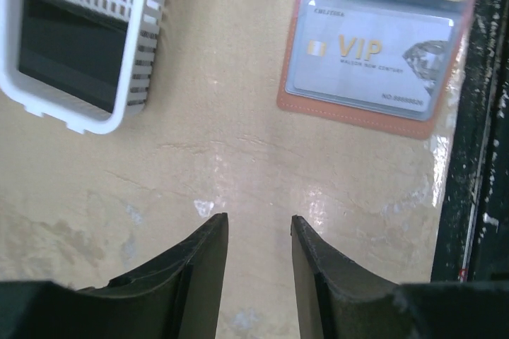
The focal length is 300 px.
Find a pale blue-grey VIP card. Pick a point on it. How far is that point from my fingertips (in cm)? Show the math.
Where the fingertips would meet: at (258, 222), depth ≈ 14.8 cm
Pale blue-grey VIP card: at (372, 54), depth ≈ 18.6 cm
Ahead = object depth - fingertip depth = 18.6 - 14.8 = 3.8 cm
Right of the fingertips ≈ 6.8 cm
Down from the fingertips ≈ -9.6 cm
Total distance = sqrt(ahead^2 + right^2 + down^2) = sqrt(3.8^2 + 6.8^2 + (-9.6)^2) = 12.4 cm
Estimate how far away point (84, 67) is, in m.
0.21
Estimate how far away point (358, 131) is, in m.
0.21
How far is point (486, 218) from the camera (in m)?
0.20
